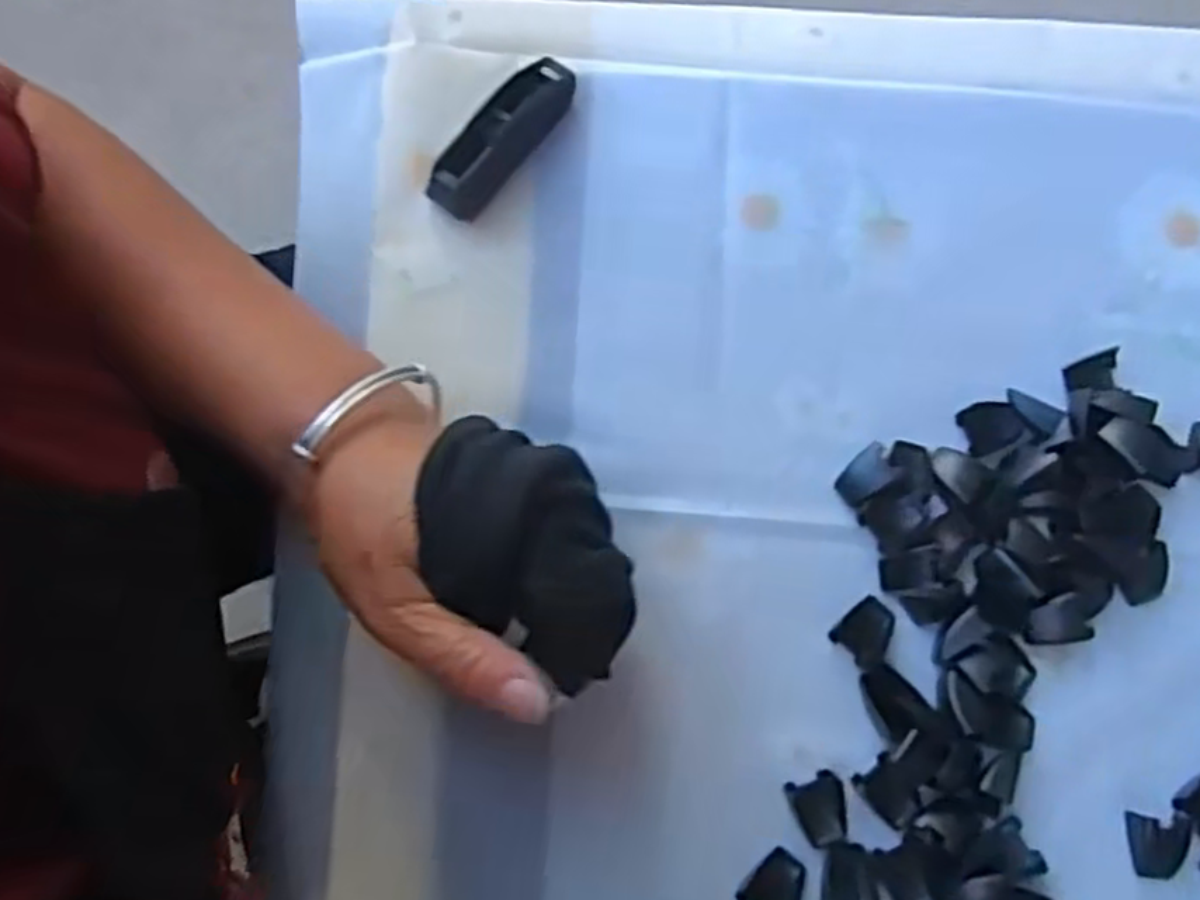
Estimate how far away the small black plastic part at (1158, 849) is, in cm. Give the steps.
Edge pixels: (1126, 834), (1192, 834)
Real span ≈ 2.3 cm
Span in the image = 1192 - 1126 = 66 px
Focal length ≈ 1030 px
Distance from the camera = focal length × real span / span in the image = 1030 × 2.3 / 66 = 35.9 cm
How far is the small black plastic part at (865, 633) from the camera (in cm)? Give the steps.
Edge pixels: (891, 611), (851, 653)
Real span ≈ 2.1 cm
Span in the image = √((891 - 851)² + (653 - 611)²) = 58 px
Distance from the camera = focal length × real span / span in the image = 1030 × 2.1 / 58 = 37.3 cm
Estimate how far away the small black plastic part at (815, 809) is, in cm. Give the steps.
Edge pixels: (818, 772), (844, 841)
Real span ≈ 2.6 cm
Span in the image = √((844 - 818)² + (841 - 772)²) = 74 px
Distance from the camera = focal length × real span / span in the image = 1030 × 2.6 / 74 = 36.2 cm
